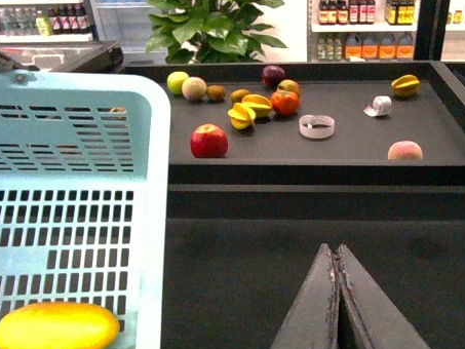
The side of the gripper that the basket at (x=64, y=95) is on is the left.
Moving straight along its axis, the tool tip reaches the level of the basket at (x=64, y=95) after 28 centimeters.
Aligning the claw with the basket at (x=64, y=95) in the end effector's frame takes 22 centimeters to the left and 6 centimeters down.
